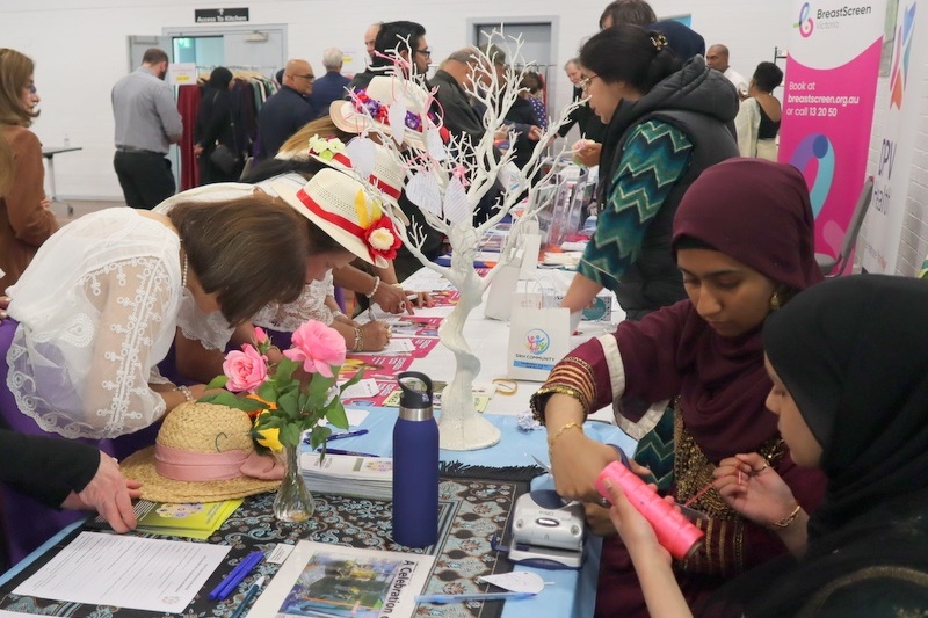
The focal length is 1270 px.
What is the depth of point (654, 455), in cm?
234.8
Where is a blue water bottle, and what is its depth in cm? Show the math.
Location: (414, 464)
Endpoints: (414, 371), (417, 545)
Size in pixels = √((417 - 414)² + (545 - 371)²) = 174 px
Real size ≈ 25.3 cm
Distance = focal length · real size / size in pixels = 1270 · 25.3 / 174 = 184.7 cm
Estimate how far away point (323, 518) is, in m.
1.948
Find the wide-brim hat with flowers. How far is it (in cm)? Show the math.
Location: (203, 458)
Endpoints: (121, 462), (275, 457)
Size in pixels = √((275 - 121)² + (462 - 457)²) = 154 px
Real size ≈ 24.3 cm
Distance = focal length · real size / size in pixels = 1270 · 24.3 / 154 = 200.4 cm
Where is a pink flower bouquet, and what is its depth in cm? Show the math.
Location: (288, 384)
Endpoints: (201, 399), (360, 378)
Size in pixels = √((360 - 201)² + (399 - 378)²) = 160 px
Real size ≈ 23.7 cm
Distance = focal length · real size / size in pixels = 1270 · 23.7 / 160 = 188.1 cm
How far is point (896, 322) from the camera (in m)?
1.568
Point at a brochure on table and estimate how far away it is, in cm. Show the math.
Location: (343, 582)
Endpoints: (258, 598), (429, 573)
Size in pixels = √((429 - 258)² + (598 - 573)²) = 173 px
Real size ≈ 24.2 cm
Distance = focal length · real size / size in pixels = 1270 · 24.2 / 173 = 177.7 cm
